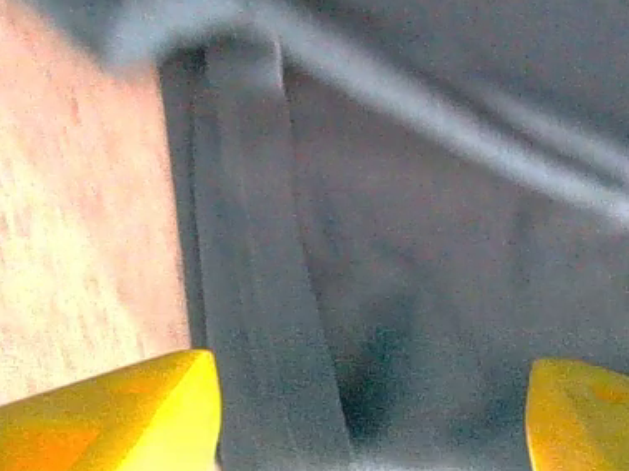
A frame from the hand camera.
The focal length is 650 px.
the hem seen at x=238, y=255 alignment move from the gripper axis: 42 mm to the left and 48 mm down
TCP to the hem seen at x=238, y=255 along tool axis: 98 mm
